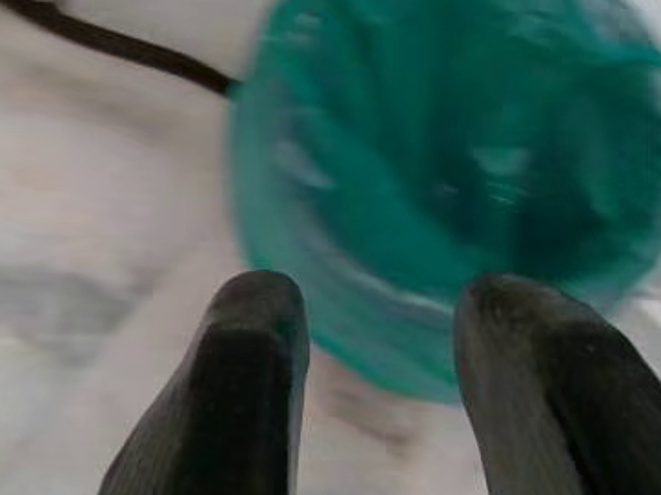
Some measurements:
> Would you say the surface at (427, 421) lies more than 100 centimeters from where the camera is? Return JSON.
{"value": false}
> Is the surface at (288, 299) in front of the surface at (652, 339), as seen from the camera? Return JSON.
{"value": true}
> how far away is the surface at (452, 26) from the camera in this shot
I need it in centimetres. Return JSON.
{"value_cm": 51.9}
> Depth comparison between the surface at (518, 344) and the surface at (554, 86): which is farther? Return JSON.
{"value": "surface at (554, 86)"}
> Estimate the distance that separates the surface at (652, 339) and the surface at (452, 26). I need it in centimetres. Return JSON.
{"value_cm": 41.1}
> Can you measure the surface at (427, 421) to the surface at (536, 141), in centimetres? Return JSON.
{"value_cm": 27.1}
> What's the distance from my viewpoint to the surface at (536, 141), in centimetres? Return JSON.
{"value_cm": 60.2}
